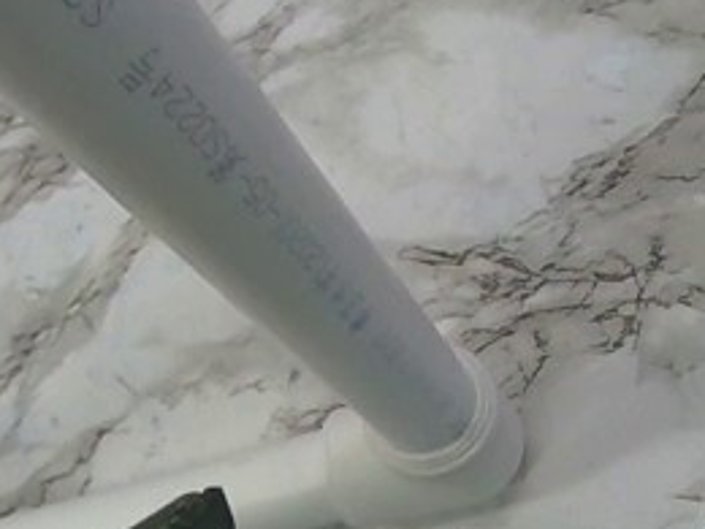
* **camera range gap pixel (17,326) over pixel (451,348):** 12.7cm
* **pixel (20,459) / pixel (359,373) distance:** 18.3cm
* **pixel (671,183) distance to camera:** 30.5cm
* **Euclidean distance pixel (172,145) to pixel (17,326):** 25.0cm
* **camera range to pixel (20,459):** 34.5cm
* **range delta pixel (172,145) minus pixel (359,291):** -4.8cm
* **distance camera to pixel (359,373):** 20.0cm
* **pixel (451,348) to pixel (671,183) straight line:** 10.5cm
